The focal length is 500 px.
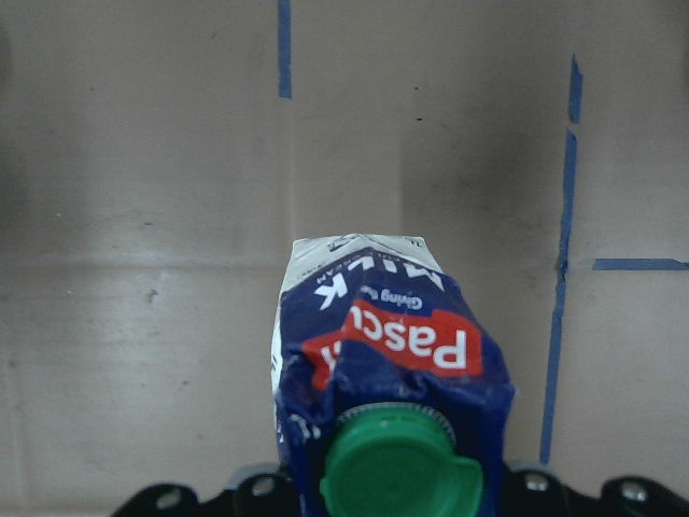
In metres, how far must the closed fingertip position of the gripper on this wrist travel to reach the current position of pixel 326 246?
0.083

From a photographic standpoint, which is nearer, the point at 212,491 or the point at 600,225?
the point at 600,225

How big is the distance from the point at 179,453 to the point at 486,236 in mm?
335

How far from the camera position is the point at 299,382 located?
12.4 centimetres

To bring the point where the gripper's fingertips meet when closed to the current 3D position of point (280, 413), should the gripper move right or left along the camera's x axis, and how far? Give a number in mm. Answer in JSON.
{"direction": "left", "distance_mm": 28}

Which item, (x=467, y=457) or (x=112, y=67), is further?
(x=112, y=67)

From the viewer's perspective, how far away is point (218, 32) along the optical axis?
0.387 metres

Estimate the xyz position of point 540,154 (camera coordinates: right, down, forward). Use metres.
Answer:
(0.161, -0.087, 0.412)

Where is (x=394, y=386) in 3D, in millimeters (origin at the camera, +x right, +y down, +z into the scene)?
(12, 30, 121)

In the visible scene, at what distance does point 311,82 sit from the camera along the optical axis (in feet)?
1.298

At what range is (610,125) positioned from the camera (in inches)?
16.09

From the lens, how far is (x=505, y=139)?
40.8 cm

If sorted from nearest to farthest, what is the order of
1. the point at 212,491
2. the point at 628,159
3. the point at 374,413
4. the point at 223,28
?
the point at 374,413
the point at 223,28
the point at 628,159
the point at 212,491

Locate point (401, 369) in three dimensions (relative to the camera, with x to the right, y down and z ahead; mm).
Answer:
(14, 28, 127)

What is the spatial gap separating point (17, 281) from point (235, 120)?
0.229m

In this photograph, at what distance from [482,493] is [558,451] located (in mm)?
397

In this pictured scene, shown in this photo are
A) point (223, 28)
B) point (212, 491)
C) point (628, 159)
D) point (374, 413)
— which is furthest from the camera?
point (212, 491)

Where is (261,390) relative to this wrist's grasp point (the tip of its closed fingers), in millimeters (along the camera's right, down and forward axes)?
(-88, 58, 283)

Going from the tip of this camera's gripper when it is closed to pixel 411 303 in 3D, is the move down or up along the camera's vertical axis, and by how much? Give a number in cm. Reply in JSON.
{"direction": "up", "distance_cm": 4.5}

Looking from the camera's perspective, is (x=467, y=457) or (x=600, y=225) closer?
(x=467, y=457)

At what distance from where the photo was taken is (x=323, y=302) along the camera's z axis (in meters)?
0.154

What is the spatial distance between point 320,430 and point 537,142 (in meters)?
0.362

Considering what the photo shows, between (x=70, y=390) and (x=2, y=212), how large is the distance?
0.161 metres

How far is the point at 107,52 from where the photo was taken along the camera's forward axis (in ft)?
1.269

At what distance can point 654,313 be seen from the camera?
441mm

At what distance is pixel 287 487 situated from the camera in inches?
4.75

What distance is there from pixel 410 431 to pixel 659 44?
42.6 cm
